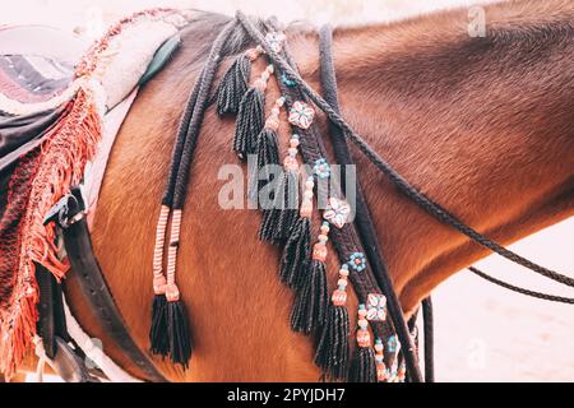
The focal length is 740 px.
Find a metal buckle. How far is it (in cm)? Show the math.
Pixel: (66, 211)
Edge pixels: (45, 225), (80, 199)
Span in pixels = sqrt((80 - 45)^2 + (225 - 199)^2) = 44 px
Real span ≈ 8.4 cm
Depth = focal length * real span / span in pixels = 740 * 8.4 / 44 = 141.3 cm
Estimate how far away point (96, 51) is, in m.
1.50
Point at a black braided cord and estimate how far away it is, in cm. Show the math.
Pixel: (362, 209)
Edge pixels: (322, 28), (413, 380)
Span in pixels = sqrt((413 - 322)^2 + (380 - 28)^2) = 364 px
Real span ≈ 67.9 cm
Depth = focal length * real span / span in pixels = 740 * 67.9 / 364 = 138.0 cm
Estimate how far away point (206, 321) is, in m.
1.43
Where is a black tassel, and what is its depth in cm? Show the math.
Pixel: (334, 344)
Edge pixels: (331, 379), (337, 306)
Span in pixels = sqrt((337 - 331)^2 + (379 - 306)^2) = 73 px
Real span ≈ 13.4 cm
Depth = focal length * real span / span in pixels = 740 * 13.4 / 73 = 135.8 cm
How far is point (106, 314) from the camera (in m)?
1.46
